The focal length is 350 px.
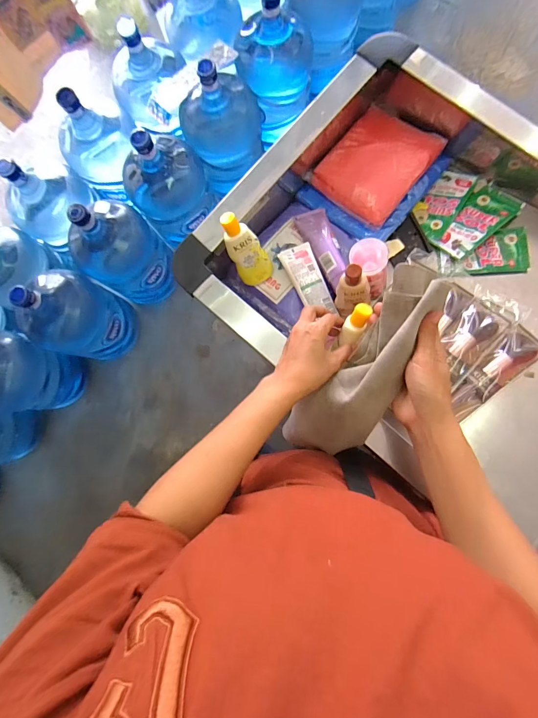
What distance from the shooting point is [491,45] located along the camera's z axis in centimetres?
152.7

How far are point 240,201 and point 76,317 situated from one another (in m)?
0.89

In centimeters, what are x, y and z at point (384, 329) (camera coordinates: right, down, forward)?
(14.2, -3.6, 42.7)

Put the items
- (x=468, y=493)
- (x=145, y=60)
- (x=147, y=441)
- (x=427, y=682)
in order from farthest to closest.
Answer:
(x=147, y=441) → (x=145, y=60) → (x=468, y=493) → (x=427, y=682)

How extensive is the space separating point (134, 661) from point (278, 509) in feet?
0.46

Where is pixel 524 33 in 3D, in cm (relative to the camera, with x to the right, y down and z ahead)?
(111.5, -142.1, 152.0)

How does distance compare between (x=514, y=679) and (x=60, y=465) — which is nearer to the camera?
(x=514, y=679)

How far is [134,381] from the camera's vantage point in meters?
1.48

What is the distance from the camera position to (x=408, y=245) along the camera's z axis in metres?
0.58

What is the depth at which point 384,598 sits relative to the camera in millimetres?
201

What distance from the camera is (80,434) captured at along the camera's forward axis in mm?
1489

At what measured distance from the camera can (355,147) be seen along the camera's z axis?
23.40 inches

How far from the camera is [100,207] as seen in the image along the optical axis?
1248 millimetres

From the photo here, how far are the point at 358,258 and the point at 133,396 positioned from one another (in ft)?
4.03

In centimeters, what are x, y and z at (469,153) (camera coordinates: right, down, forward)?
(35.0, -35.8, 60.8)

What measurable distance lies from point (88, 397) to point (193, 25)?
4.856 ft

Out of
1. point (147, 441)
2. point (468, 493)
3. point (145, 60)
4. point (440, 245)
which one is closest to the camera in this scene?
point (468, 493)

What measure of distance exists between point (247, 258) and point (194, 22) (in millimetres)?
1287

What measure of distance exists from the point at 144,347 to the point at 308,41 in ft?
4.20

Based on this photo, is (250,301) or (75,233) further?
(75,233)

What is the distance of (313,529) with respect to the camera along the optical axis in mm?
260

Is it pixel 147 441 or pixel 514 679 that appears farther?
pixel 147 441

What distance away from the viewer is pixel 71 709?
0.16 m
